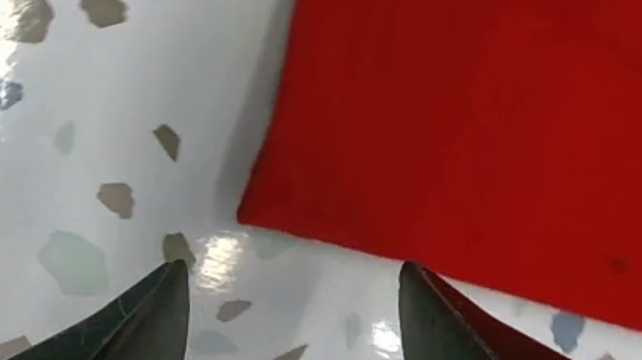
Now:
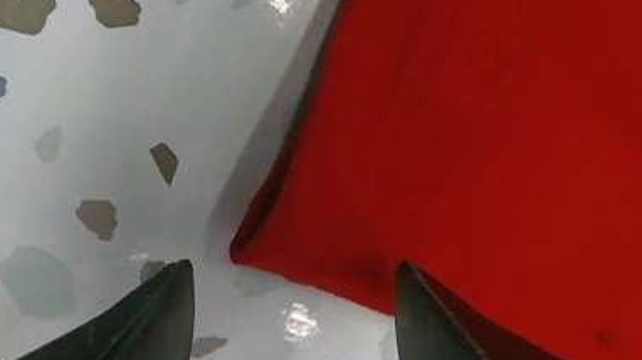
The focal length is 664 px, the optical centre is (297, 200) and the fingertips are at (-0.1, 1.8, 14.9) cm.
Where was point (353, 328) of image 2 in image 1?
[369, 279]
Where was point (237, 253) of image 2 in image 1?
[244, 216]
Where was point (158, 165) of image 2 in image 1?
[163, 144]
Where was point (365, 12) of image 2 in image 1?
out of view
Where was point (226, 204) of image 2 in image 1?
[228, 172]
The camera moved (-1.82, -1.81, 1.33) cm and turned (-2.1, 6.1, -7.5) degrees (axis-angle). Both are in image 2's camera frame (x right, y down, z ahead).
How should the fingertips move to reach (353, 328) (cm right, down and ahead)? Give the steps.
In image 1: (369, 279)
Lens distortion: small
Corrected for the turn = (369, 279) rotated by (2.1, -6.1, 7.5) degrees = (289, 258)
Shift in y = 258 - 328 = -70 px
Pixels from centre = 258 - 200 = 58 px
Depth = (focal length * move down - pixels from centre * move ahead) / shift = (664 * (-1.81) - 58 * 1.33) / (-70) = (-1201.84 - 77.14) / (-70) = -1278.98 / (-70) = 18.3 cm
Right of the camera = (x - centre x) * depth / focal length = (353 - 297) * 18.3 / 664 = 1.5 cm
Down from the camera = (y - centre y) * depth / focal length = (328 - 200) * 18.3 / 664 = 3.5 cm
From the fingertips = (right, down, depth) - fingertips = (1.5, 3.5, 18.3) - (-0.1, 1.8, 14.9) = (1.6, 1.7, 3.4) cm
Is that point where the fingertips would close? no
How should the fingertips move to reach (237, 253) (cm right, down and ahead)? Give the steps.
In image 1: (244, 216)
Lens distortion: small
Corrected for the turn = (244, 216) rotated by (2.1, -6.1, 7.5) degrees = (172, 180)
Shift in y = 180 - 253 = -73 px
Pixels from centre = 180 - 200 = -20 px
Depth = (focal length * move down - pixels from centre * move ahead) / shift = (664 * (-1.81) - (-20) * 1.33) / (-73) = (-1201.84 - (-26.6)) / (-73) = -1175.24 / (-73) = 16.1 cm
Right of the camera = (x - centre x) * depth / focal length = (237 - 297) * 16.1 / 664 = -1.5 cm
Down from the camera = (y - centre y) * depth / focal length = (253 - 200) * 16.1 / 664 = 1.3 cm
From the fingertips = (right, down, depth) - fingertips = (-1.5, 1.3, 16.1) - (-0.1, 1.8, 14.9) = (-1.4, -0.5, 1.2) cm
Is that point where the fingertips would close? maybe
